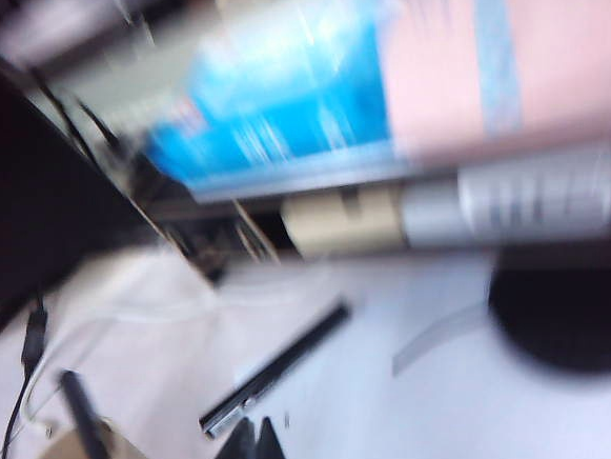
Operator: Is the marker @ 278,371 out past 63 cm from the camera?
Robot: No.
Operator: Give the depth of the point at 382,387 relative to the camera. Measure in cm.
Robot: 32
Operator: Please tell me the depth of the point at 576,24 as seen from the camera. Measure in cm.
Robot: 20
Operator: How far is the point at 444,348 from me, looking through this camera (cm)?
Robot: 32
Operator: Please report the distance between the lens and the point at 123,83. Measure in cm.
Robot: 64
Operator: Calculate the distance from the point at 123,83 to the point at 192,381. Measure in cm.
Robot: 42
